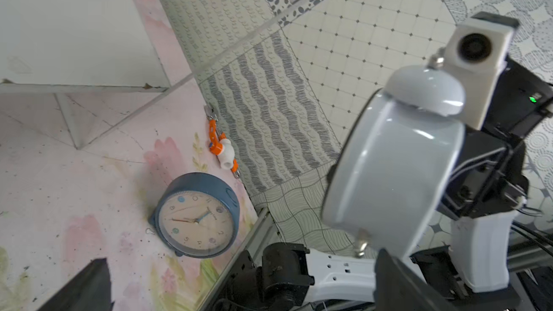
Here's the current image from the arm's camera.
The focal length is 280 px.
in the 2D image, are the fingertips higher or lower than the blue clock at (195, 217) lower
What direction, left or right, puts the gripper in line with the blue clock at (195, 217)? left
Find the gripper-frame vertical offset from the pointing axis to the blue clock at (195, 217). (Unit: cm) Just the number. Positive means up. -23.2
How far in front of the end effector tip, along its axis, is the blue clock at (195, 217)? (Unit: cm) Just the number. 24.9
